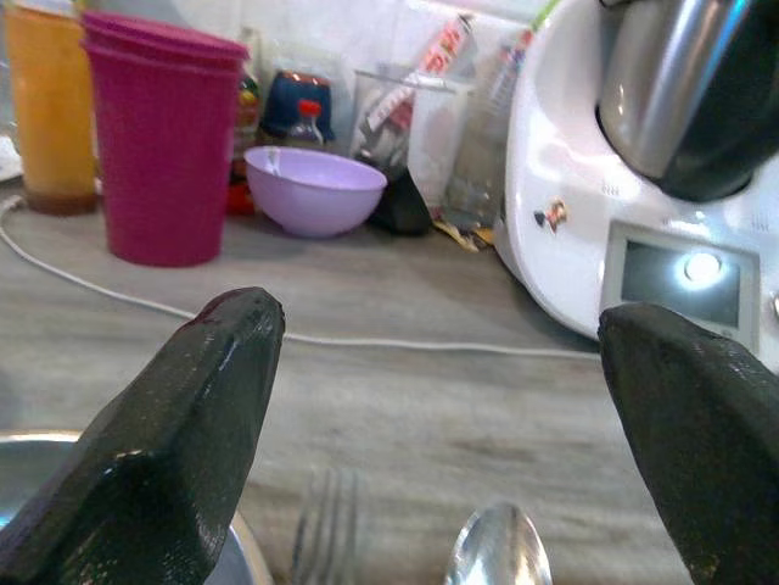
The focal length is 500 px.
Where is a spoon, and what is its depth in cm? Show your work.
Pixel: (499, 550)
Edge pixels: (454, 543), (542, 543)
Size in pixels = 542 - 454 = 88 px
Real size: about 3.5 cm
Distance = focal length * real size / size in pixels = 500 * 3.5 / 88 = 19.9 cm
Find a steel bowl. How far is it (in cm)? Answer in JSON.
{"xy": [24, 457], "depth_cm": 17.1}
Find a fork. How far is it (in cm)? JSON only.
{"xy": [323, 536], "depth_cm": 19.3}
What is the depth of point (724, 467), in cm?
6.6
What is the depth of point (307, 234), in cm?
48.3
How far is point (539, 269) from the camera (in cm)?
38.7
